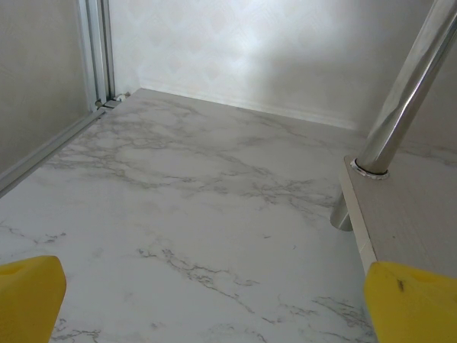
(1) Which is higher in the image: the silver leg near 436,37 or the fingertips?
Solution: The silver leg near 436,37.
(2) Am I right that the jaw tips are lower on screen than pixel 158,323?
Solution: No.
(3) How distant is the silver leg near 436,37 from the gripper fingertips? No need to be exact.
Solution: About 8 in.
